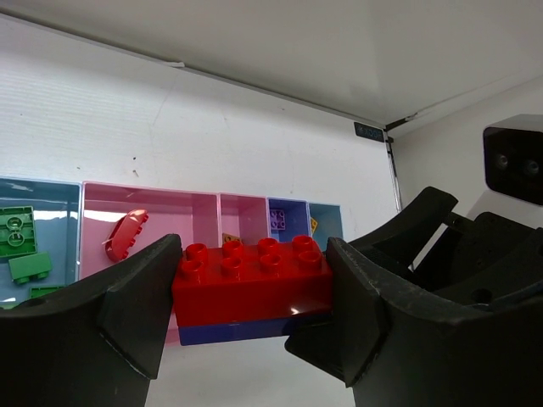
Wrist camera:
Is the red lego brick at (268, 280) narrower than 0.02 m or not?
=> no
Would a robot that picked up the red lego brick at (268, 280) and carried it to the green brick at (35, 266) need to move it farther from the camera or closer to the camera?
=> farther
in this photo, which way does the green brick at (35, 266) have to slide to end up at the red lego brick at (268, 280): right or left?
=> right
